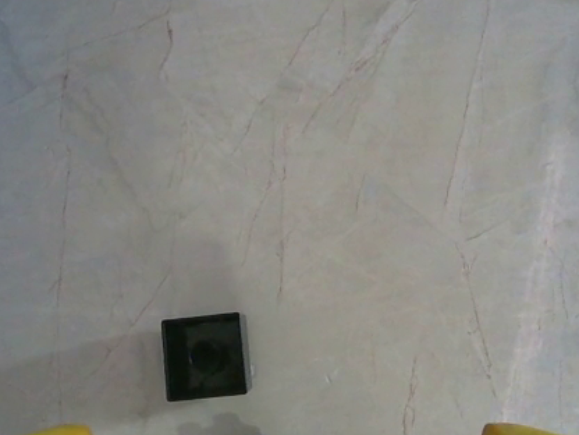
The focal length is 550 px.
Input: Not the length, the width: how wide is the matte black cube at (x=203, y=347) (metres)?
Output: 0.032
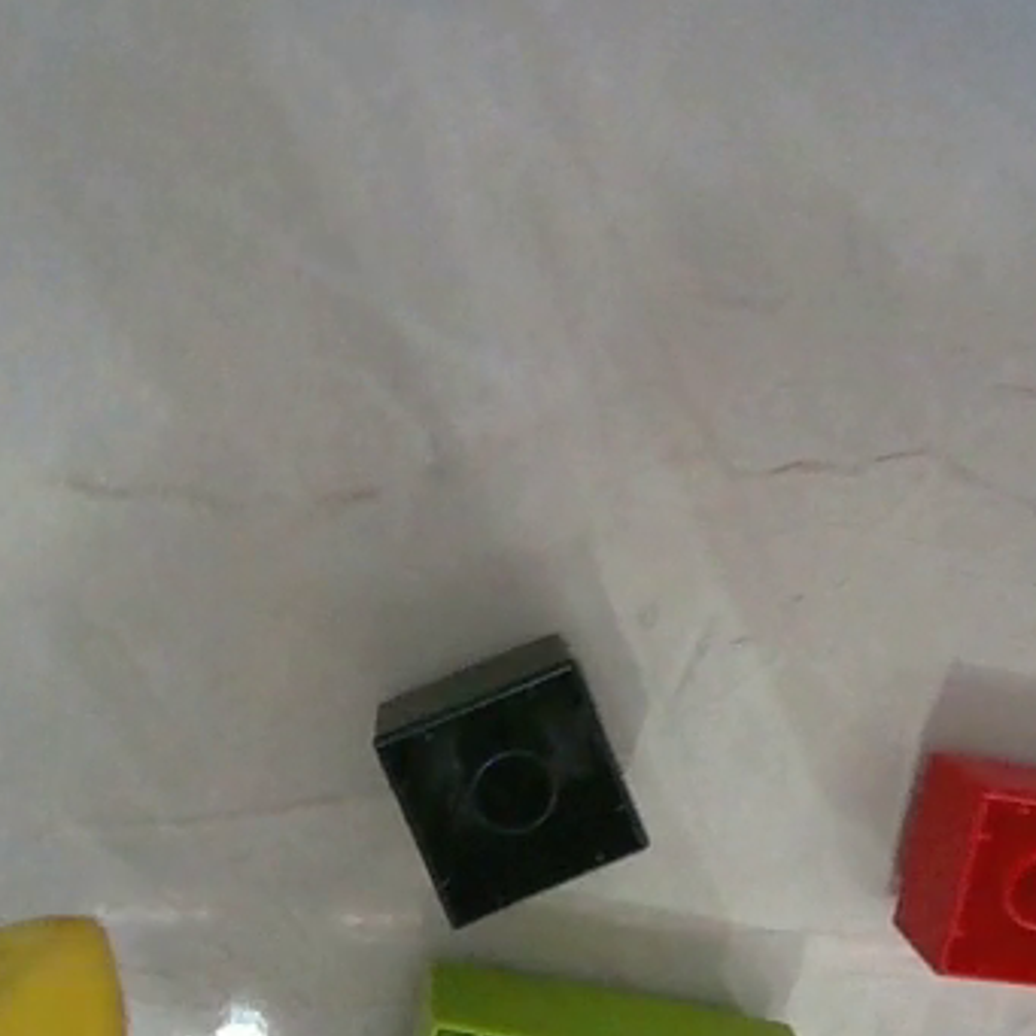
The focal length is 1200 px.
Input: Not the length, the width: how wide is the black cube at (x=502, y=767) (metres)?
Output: 0.032
